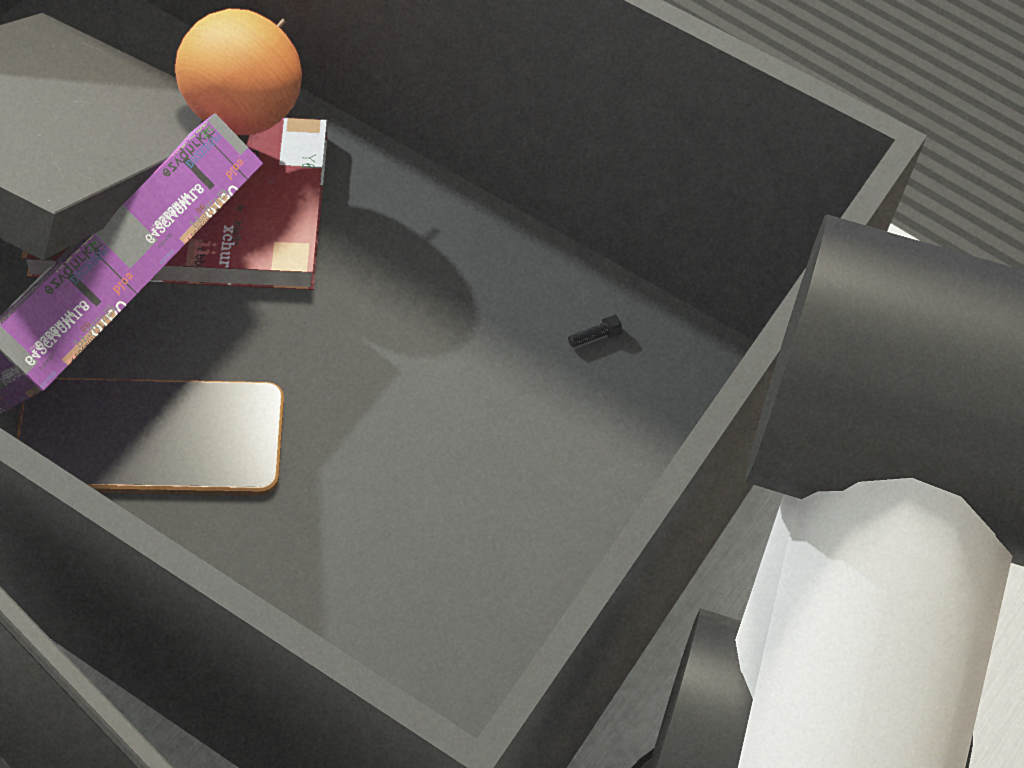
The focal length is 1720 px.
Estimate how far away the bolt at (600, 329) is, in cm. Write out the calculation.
True span ≈ 3.3 cm
Opposite edges: (568, 340), (620, 323)
Span in the image = sqrt((620 - 568)^2 + (340 - 323)^2) = 55 px
Distance = focal length * true span / span in the image = 1720 * 3.3 / 55 = 103.2 cm
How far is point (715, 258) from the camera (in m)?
1.012
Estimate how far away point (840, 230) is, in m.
0.642
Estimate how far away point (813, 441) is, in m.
0.625
